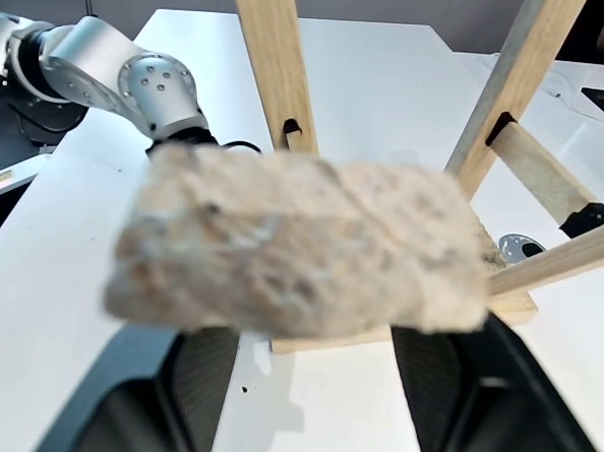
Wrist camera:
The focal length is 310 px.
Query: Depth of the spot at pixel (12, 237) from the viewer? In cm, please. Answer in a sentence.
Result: Looking through the camera, the spot at pixel (12, 237) is about 32.2 cm away.
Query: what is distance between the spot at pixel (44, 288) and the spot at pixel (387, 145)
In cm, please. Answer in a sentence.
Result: The estimated distance from the spot at pixel (387, 145) to the spot at pixel (44, 288) is 43.8 cm.
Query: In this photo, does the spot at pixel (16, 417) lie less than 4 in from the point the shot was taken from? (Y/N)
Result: N
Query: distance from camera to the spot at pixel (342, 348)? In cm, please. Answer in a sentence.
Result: In camera coordinates, the spot at pixel (342, 348) has a depth of 26.3 cm.
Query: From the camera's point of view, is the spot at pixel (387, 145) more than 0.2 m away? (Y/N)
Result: Y
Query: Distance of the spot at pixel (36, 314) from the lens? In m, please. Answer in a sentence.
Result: The spot at pixel (36, 314) has a depth from the camera of 0.271 m.
